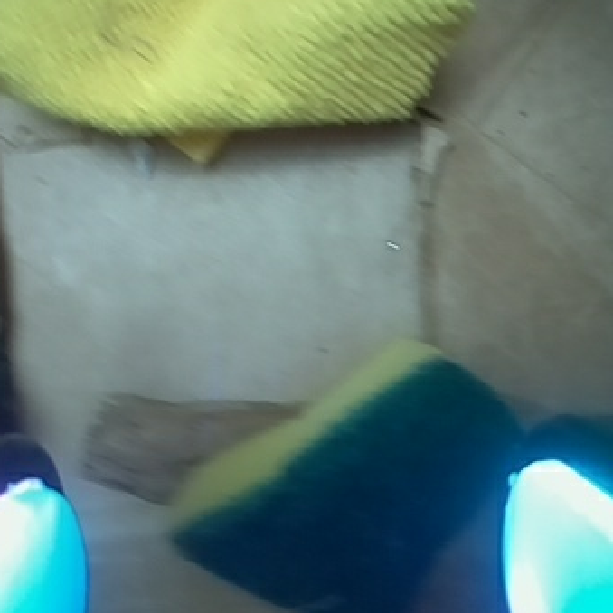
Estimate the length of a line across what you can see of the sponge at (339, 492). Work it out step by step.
Real span ≈ 5.3 cm
Edges: (264, 597), (441, 352)
Apparent span = sqrt((441 - 264)^2 + (597 - 352)^2) = 302 px
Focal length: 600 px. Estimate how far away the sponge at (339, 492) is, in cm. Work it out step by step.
Depth = focal length * real span / apparent span = 600 * 5.3 / 302 = 10.5 cm
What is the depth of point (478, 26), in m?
0.13
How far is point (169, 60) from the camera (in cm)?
11.9
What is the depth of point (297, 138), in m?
0.14
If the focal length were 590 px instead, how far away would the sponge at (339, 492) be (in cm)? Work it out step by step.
Depth = focal length * real span / apparent span = 590 * 5.3 / 302 = 10.4 cm
